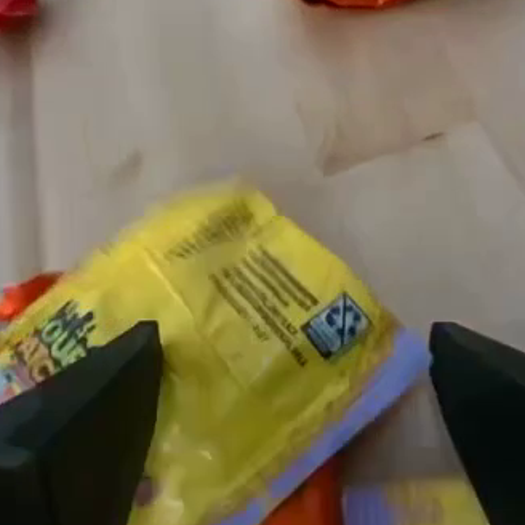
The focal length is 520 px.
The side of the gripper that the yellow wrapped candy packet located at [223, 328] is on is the left.
